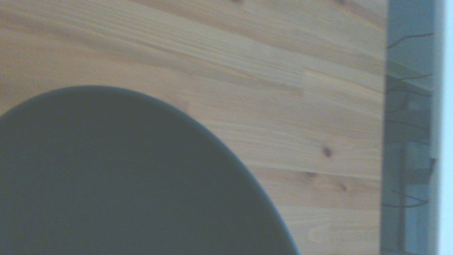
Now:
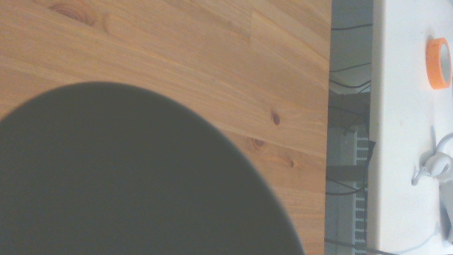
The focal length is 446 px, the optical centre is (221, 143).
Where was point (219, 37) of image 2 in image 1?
[273, 97]
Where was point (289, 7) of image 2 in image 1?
[339, 57]
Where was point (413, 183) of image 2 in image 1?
out of view
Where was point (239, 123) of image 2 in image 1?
[292, 161]
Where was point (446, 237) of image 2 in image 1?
out of view
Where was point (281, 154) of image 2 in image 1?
[334, 181]
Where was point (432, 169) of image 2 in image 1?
out of view
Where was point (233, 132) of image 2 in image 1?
[288, 169]
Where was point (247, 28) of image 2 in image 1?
[299, 84]
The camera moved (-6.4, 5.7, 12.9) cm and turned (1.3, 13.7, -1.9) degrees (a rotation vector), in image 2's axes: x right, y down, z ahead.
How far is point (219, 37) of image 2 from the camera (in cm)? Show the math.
Match in image 1: (273, 97)
Lens distortion: small
With the camera's turn undone = (273, 97) rotated by (-1.3, -13.7, 1.9) degrees = (167, 107)
Shift in y = 107 - 37 = 70 px
Pixels from centre = 107 - 143 = -36 px
Depth = (focal length · move down - pixels from centre · move ahead) / shift = (446 · 5.7 - (-36) · 12.9) / 70 = (2542.2 - (-464.4)) / 70 = 3006.6 / 70 = 43.0 cm
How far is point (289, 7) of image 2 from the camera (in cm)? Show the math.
Match in image 1: (339, 57)
Lens distortion: small
With the camera's turn undone = (339, 57) rotated by (-1.3, -13.7, 1.9) degrees = (232, 72)
Shift in y = 72 - 7 = 65 px
Pixels from centre = 72 - 143 = -71 px
Depth = (focal length · move down - pixels from centre · move ahead) / shift = (446 · 5.7 - (-71) · 12.9) / 65 = (2542.2 - (-915.9)) / 65 = 3458.1 / 65 = 53.2 cm
